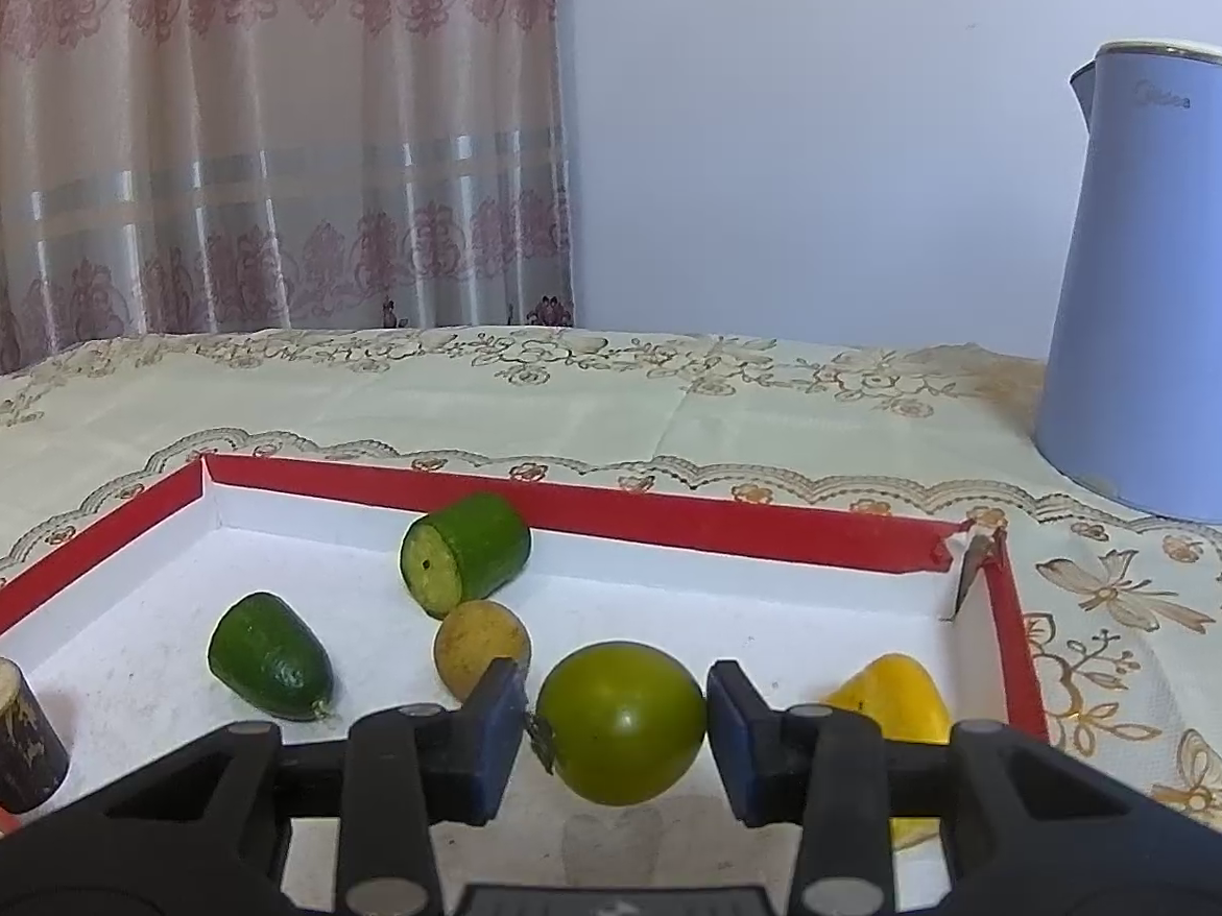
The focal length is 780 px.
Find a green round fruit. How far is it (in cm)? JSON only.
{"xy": [624, 717], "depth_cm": 12.3}
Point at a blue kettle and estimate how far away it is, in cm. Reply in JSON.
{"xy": [1180, 378], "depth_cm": 29.4}
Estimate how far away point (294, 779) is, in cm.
8.3
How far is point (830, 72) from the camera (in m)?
0.980
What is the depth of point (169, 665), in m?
0.231
